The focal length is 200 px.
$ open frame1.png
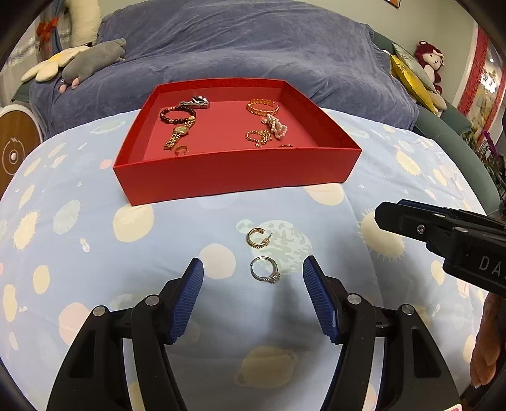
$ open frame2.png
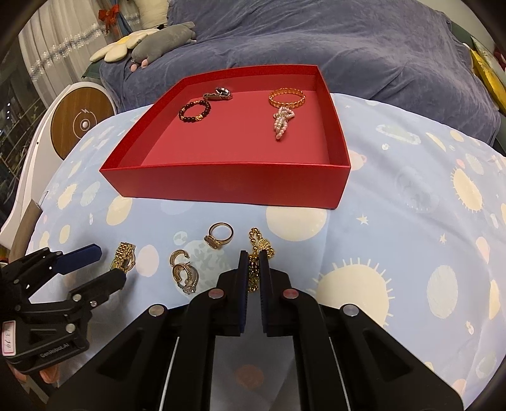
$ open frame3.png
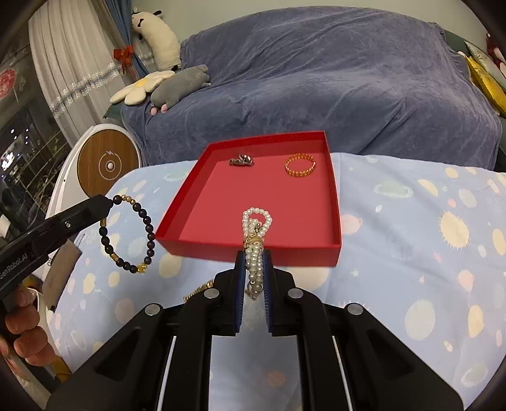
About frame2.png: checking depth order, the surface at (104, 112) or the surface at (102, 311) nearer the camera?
The surface at (102, 311) sits closer.

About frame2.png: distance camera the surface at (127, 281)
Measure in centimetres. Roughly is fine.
About 14 cm.

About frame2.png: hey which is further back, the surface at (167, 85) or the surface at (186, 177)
My answer is the surface at (167, 85).

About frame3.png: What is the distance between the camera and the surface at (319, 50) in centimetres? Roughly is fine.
I'd estimate 77 cm.

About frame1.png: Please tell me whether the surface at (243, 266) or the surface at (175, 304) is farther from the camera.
It would be the surface at (243, 266).

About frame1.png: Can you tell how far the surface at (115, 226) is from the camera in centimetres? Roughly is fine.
Maybe 15 cm.

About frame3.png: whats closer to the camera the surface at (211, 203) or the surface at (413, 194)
I'd say the surface at (413, 194).

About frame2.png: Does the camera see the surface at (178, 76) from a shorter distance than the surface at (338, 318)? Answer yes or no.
no

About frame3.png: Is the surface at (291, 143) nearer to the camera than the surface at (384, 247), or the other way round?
Closer: the surface at (384, 247)

